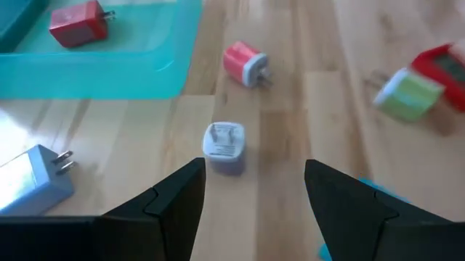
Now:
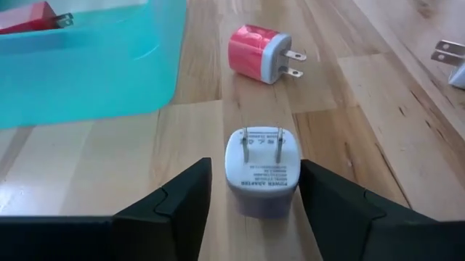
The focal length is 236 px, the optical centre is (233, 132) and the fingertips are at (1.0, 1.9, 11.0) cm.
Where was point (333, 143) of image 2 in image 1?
[281, 135]
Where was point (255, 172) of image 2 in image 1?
[218, 148]
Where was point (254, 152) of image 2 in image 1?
[219, 137]
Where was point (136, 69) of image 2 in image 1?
[157, 75]
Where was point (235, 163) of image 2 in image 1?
[208, 142]
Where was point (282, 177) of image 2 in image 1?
[231, 152]
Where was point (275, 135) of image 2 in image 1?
[233, 128]
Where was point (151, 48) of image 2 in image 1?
[167, 63]
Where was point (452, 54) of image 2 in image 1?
[378, 82]
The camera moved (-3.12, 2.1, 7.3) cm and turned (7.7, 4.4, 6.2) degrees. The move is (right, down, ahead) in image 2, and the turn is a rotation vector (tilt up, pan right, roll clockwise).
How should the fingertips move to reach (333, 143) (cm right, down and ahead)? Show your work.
Same point in image 1: (281, 135)
Lens distortion: small
Without the rotation = (281, 135) rotated by (-7.7, -4.4, -6.2) degrees = (265, 162)
Parallax in x = 265 - 333 = -68 px
Pixels from centre = 265 - 233 = 32 px
Depth = (focal length × move right - pixels from centre × move ahead) / parallax = (236 × (-3.12) - 32 × 7.3) / (-68) = (-736.32 - 233.6) / (-68) = -969.92 / (-68) = 14.3 cm
Right of the camera = (x - centre x) × depth / focal length = (333 - 233) × 14.3 / 236 = 6.1 cm
Down from the camera = (y - centre y) × depth / focal length = (143 - 132) × 14.3 / 236 = 0.7 cm
From the fingertips = (right, down, depth) - fingertips = (6.1, 0.7, 14.3) - (1.0, 1.9, 11.0) = (5.1, -1.2, 3.3) cm
Between the fingers? no
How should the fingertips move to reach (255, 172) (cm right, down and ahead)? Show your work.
Same point in image 1: (218, 148)
Lens distortion: small
Without the rotation = (218, 148) rotated by (-7.7, -4.4, -6.2) degrees = (203, 183)
Parallax in x = 203 - 255 = -52 px
Pixels from centre = 203 - 233 = -30 px
Depth = (focal length × move right - pixels from centre × move ahead) / parallax = (236 × (-3.12) - (-30) × 7.3) / (-52) = (-736.32 - (-219)) / (-52) = -517.32 / (-52) = 9.9 cm
Right of the camera = (x - centre x) × depth / focal length = (255 - 233) × 9.9 / 236 = 0.9 cm
Down from the camera = (y - centre y) × depth / focal length = (172 - 132) × 9.9 / 236 = 1.7 cm
From the fingertips = (right, down, depth) - fingertips = (0.9, 1.7, 9.9) - (1.0, 1.9, 11.0) = (-0.1, -0.2, -1.1) cm
Between the fingers? yes
